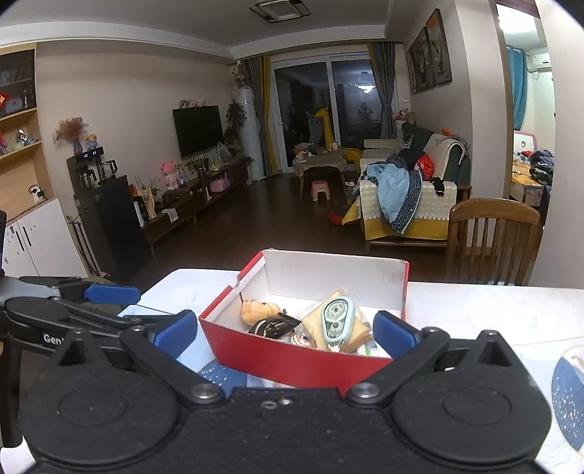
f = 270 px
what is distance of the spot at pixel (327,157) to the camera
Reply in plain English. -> 3.51 m from the camera.
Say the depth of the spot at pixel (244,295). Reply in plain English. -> Looks like 0.47 m.
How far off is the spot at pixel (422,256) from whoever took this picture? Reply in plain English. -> It's about 1.85 m away.
